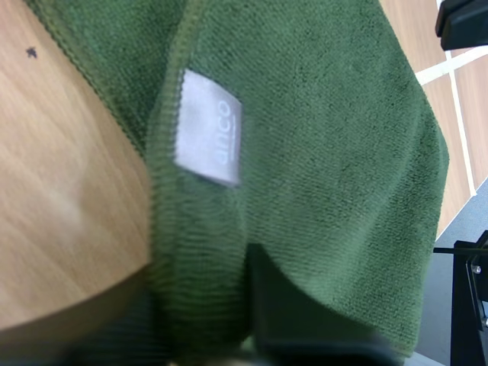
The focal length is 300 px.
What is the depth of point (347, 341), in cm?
5.5
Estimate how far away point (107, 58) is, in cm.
9.8
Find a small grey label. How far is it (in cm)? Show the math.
Location: (207, 127)
Endpoints: (206, 177), (210, 79)
Span in pixels = √((210 - 206)² + (177 - 79)²) = 98 px
Real span ≈ 3.3 cm
Distance = focal length × real span / span in pixels = 300 × 3.3 / 98 = 10.1 cm
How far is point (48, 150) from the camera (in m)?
0.10
